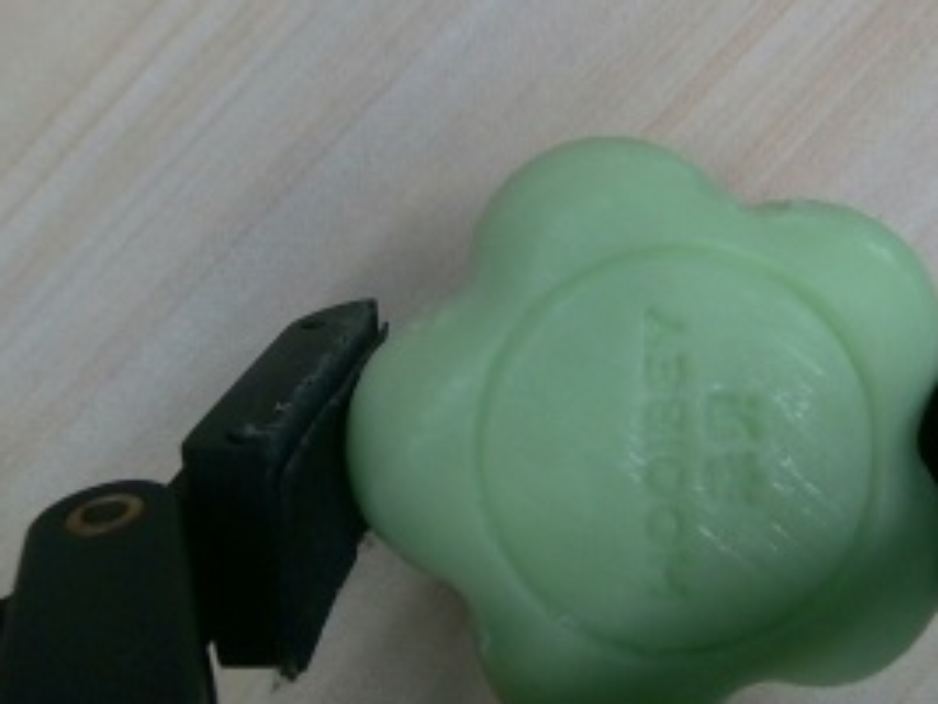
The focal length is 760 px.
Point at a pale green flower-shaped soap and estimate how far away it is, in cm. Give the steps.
Location: (635, 464)
Endpoints: (351, 436), (914, 427)
Apparent span = sqrt((914 - 351)^2 + (436 - 427)^2) = 563 px
Real span ≈ 5.6 cm
Depth = focal length * real span / apparent span = 760 * 5.6 / 563 = 7.6 cm
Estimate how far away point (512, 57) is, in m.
0.127
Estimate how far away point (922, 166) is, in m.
0.128
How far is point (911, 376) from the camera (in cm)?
7.6
